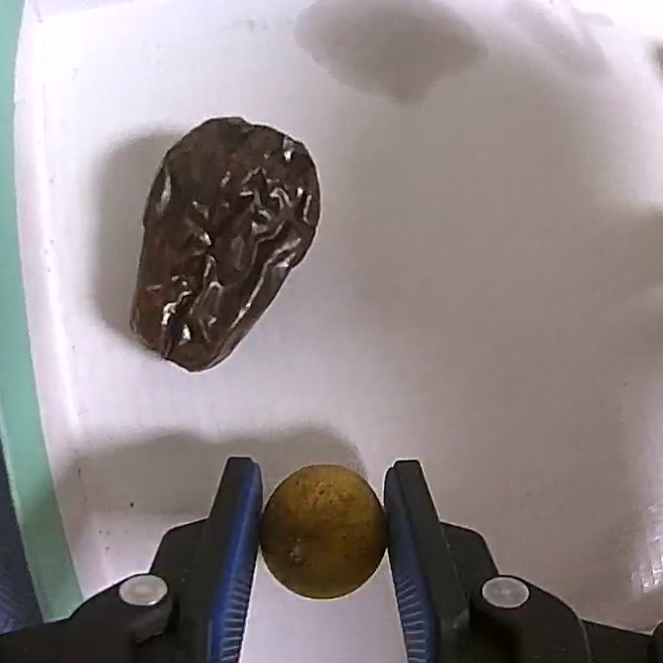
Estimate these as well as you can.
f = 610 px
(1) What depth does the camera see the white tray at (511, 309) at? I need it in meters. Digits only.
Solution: 0.157
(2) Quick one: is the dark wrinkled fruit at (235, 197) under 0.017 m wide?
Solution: no
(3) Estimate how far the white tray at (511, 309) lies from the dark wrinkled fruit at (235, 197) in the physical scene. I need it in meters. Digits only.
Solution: 0.081
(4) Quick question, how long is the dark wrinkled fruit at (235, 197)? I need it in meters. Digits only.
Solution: 0.053
